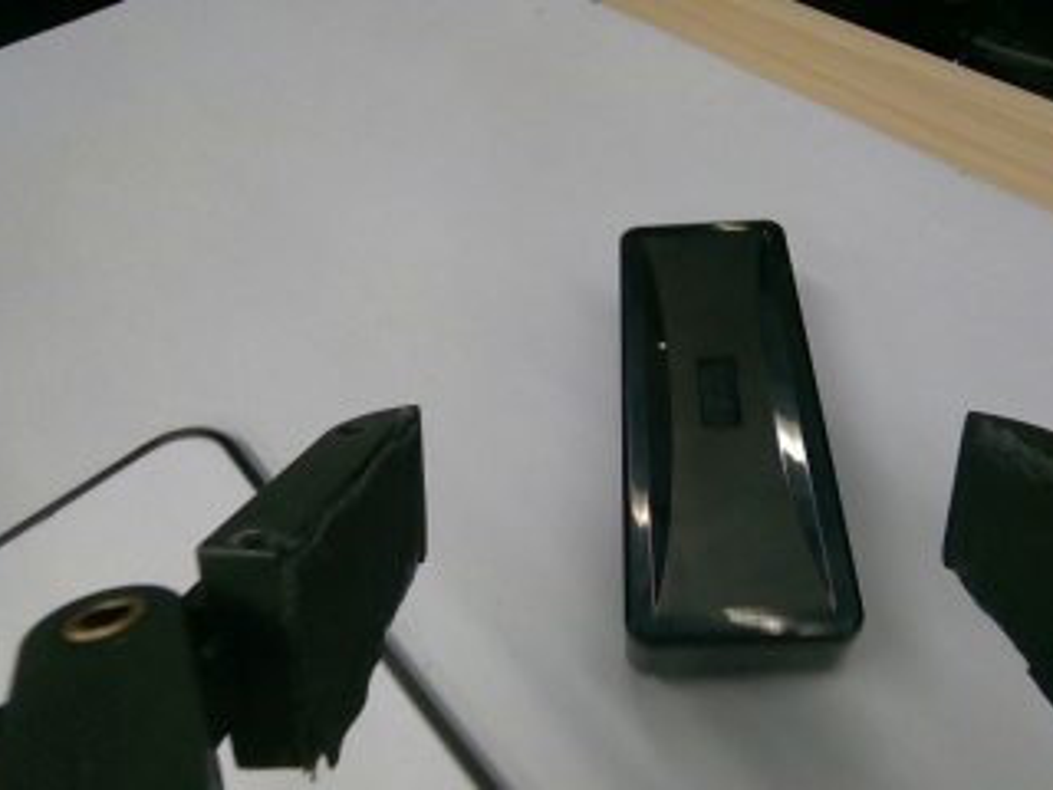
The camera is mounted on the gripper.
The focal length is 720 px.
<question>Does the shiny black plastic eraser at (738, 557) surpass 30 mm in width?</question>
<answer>yes</answer>
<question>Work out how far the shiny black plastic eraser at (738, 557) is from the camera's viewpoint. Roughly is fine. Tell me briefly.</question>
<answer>Measured from the camera, the shiny black plastic eraser at (738, 557) is 6 in away.</answer>
